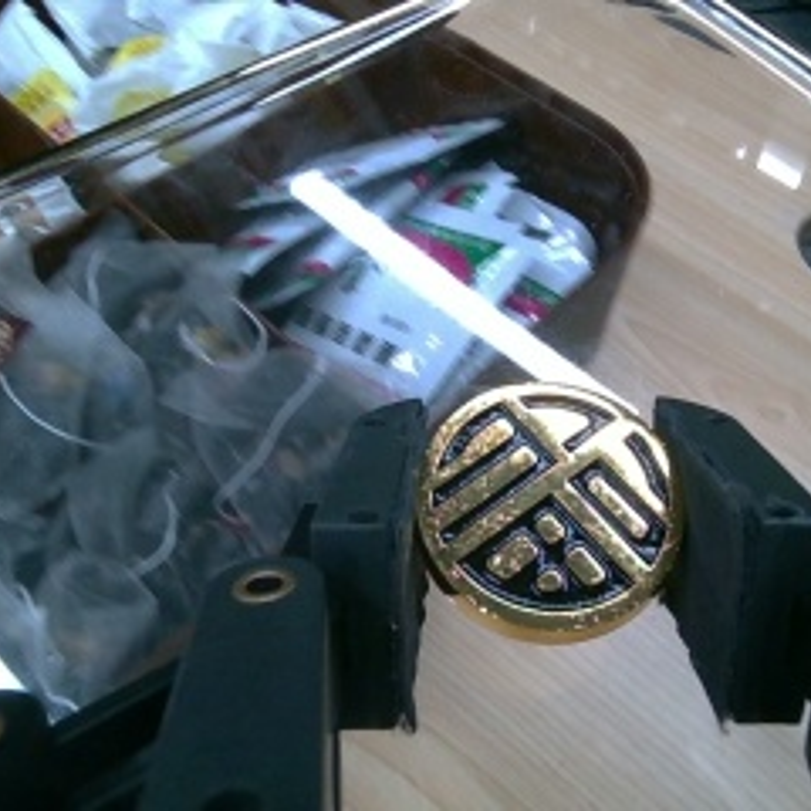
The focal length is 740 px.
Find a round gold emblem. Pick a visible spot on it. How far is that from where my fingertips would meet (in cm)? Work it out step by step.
Where the fingertips would meet: pixel (536, 448), depth ≈ 11.2 cm
Round gold emblem: pixel (545, 505), depth ≈ 9.1 cm
Ahead = object depth − fingertip depth = 9.1 − 11.2 = -2.1 cm
Right of the fingertips ≈ -0.1 cm
Down from the fingertips ≈ 0.6 cm
Total distance = √(ahead² + right² + down²) = √((-2.1)² + (-0.1)² + 0.6²) = 2.2 cm
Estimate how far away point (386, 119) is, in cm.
29.3
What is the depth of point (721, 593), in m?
0.079
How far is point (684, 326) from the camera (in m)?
0.282
